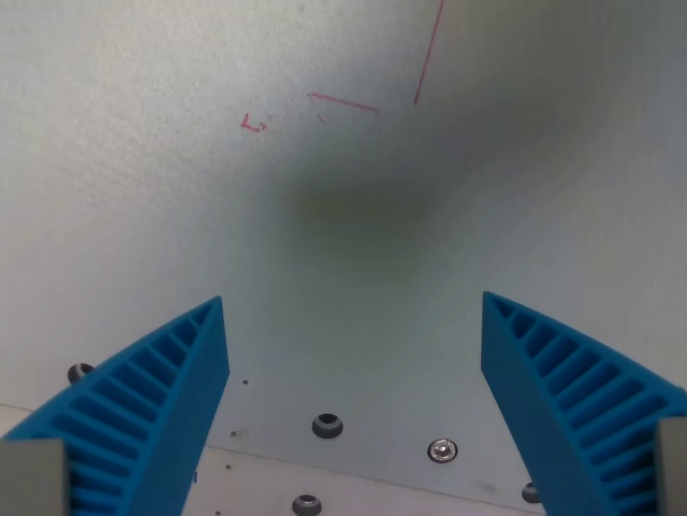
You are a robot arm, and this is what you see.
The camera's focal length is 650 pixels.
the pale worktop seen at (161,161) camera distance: 31.4 centimeters
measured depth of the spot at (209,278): 34.1 centimeters
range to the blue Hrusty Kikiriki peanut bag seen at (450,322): Not in the image
